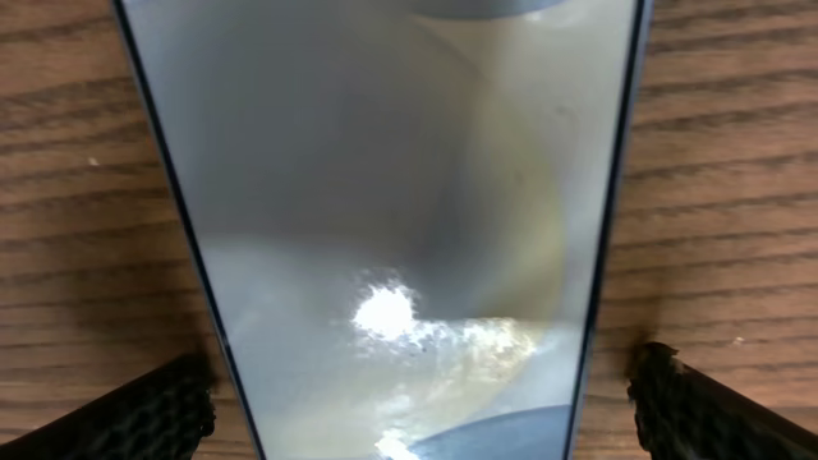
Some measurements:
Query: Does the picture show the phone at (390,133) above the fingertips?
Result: yes
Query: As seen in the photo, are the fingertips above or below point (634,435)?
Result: above
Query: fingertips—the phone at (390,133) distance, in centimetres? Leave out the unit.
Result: 5.7
